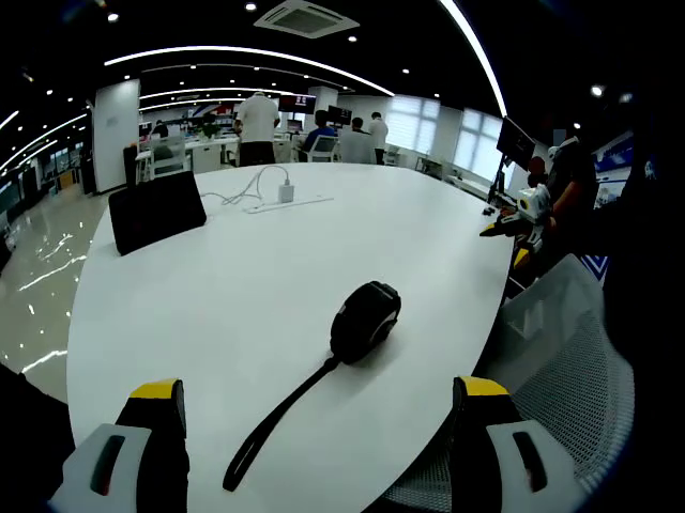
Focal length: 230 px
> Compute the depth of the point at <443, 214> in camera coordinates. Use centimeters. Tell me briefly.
Looks like 79 centimetres.
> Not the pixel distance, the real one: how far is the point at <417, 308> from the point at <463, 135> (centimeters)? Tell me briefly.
Close to 571 centimetres.
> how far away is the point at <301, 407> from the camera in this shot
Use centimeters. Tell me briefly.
Looks like 20 centimetres.
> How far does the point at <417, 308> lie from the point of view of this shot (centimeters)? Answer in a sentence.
I'd say 34 centimetres.
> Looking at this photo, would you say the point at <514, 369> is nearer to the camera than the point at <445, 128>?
Yes.
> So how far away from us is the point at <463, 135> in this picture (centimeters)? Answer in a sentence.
That's 399 centimetres.
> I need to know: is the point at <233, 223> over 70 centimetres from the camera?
No.
